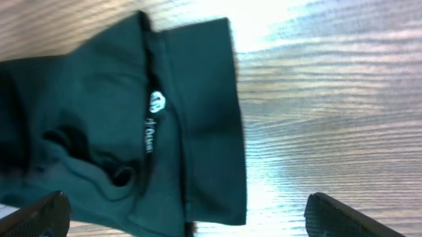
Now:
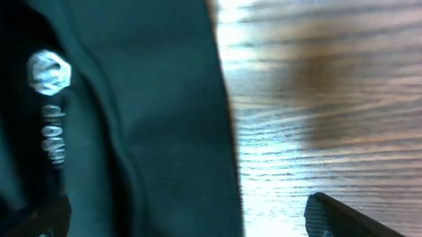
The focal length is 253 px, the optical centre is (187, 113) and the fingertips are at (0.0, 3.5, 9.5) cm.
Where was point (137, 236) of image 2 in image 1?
[188, 192]
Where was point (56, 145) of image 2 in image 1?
[148, 139]
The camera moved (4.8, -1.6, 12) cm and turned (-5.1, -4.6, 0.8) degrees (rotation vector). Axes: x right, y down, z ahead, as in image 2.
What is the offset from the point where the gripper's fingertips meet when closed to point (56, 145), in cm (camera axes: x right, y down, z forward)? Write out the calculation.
Match in image 1: (148, 139)
Lens distortion: small
Without the rotation = (148, 139) rotated by (5.1, 4.6, -0.8) degrees = (169, 117)
Parallax in x = 169 - 56 = 113 px
Pixels from centre = 169 - 187 = -18 px
Depth = (focal length · move right - pixels from centre · move ahead) / parallax = (253 · 4.8 - (-18) · 12) / 113 = (1214.4 - (-216)) / 113 = 1430.4 / 113 = 12.7 cm
Right of the camera = (x - centre x) · depth / focal length = (56 - 187) · 12.7 / 253 = -6.6 cm
Down from the camera = (y - centre y) · depth / focal length = (145 - 113) · 12.7 / 253 = 1.6 cm
Offset = (right, down, depth) - fingertips = (-6.6, 1.6, 12.7) - (0.0, 3.5, 9.5) = (-6.6, -1.9, 3.2) cm
Would closing now pinch that exact spot? no
